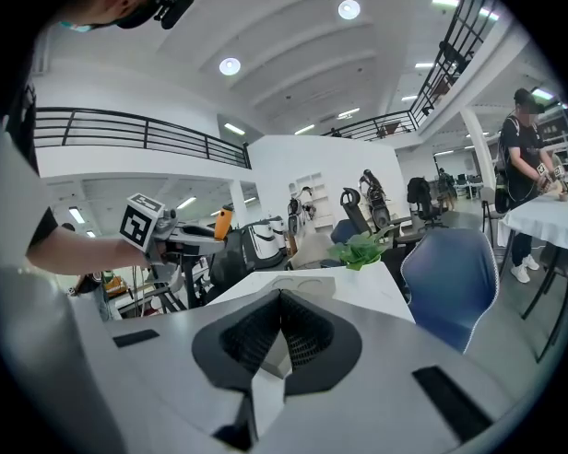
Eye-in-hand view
nearer to lens (the screwdriver seen at (225,222) / the container seen at (297,285)): the screwdriver
far object the spot at (174,204) vs the spot at (387,273): the spot at (174,204)
distance from the container seen at (297,285) to the spot at (174,204): 5.55 m
the spot at (377,150) observed depth: 2.63 m
farther from viewpoint the spot at (240,168) vs the spot at (332,180): the spot at (240,168)
camera-to-spot at (391,303) distance: 0.29 m
depth reading for the spot at (400,136): 3.14 m
